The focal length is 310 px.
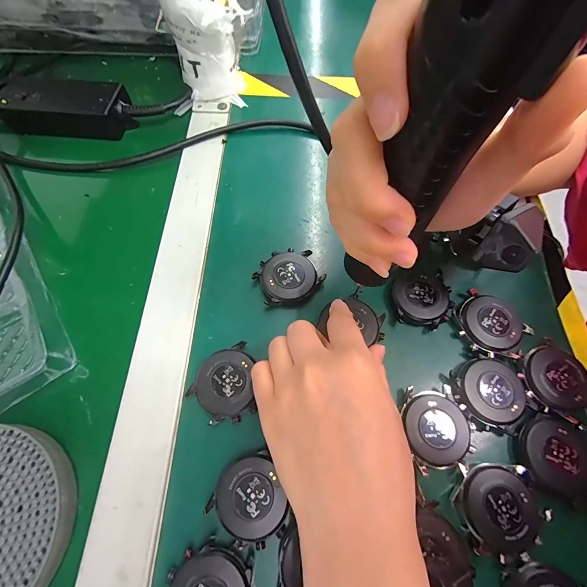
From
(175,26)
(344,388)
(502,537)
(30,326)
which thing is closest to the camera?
(344,388)

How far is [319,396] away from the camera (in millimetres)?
149

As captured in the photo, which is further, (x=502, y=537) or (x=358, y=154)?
(x=502, y=537)

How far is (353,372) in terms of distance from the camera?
149 millimetres

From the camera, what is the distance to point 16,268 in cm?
24.2

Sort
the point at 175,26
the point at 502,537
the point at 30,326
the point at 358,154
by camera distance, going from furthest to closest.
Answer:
the point at 175,26
the point at 30,326
the point at 502,537
the point at 358,154

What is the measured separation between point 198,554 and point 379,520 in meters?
0.111

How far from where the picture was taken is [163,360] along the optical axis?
0.224 metres

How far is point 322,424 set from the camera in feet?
0.477

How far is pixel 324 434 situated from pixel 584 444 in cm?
18.6

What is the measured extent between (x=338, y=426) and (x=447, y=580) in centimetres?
9.1

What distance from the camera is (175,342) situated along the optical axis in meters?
0.232

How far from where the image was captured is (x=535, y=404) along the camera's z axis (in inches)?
8.34

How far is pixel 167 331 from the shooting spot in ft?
0.768

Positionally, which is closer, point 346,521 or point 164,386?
point 346,521

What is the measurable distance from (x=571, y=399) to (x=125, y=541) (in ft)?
0.968

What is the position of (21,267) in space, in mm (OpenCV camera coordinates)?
(-213, -20, 244)

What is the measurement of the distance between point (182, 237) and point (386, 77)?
0.698ft

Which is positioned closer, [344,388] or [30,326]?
[344,388]

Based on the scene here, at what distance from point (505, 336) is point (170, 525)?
25.6 cm

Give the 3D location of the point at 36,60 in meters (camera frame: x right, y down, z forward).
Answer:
(-0.315, -0.286, 0.383)

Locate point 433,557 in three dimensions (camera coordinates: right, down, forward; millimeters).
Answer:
(77, 145, 171)

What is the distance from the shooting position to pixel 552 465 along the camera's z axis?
0.633 ft
